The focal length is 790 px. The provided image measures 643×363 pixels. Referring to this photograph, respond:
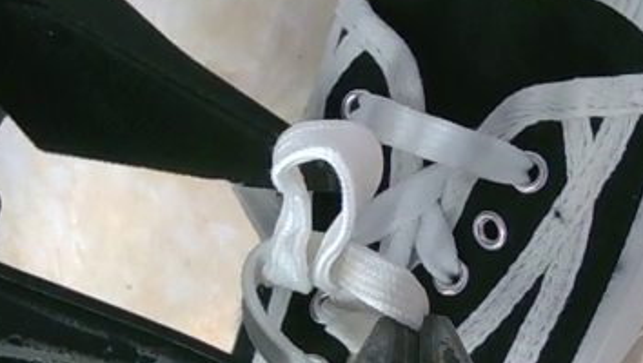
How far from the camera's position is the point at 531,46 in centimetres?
15.7

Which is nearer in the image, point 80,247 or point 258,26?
point 258,26

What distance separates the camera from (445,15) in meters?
0.17

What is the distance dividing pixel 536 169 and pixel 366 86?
0.141 feet

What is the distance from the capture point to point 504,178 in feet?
0.52

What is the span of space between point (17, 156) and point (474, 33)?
0.27m

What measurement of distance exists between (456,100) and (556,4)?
0.03 metres

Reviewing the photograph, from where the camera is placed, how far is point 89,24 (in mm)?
148

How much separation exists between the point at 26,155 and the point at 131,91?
22.8cm

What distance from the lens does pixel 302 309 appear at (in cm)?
15.2

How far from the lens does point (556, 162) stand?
0.15m

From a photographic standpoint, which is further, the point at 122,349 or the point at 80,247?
the point at 80,247

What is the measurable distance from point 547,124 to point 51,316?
0.10 metres

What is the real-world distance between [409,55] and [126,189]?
7.11 inches

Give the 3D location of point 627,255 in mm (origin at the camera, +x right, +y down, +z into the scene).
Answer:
(62, 15, 153)

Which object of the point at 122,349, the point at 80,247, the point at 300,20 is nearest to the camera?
the point at 122,349

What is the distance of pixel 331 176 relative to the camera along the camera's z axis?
0.500 ft

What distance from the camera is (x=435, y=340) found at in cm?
12.3

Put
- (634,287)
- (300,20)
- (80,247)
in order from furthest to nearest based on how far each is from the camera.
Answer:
(80,247) > (300,20) > (634,287)

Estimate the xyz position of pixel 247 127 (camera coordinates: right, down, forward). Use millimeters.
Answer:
(-14, -10, 158)

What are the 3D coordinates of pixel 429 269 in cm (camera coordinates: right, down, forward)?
(2.4, 1.9, 17.1)

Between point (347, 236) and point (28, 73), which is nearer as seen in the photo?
point (347, 236)

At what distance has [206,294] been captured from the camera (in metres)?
0.30
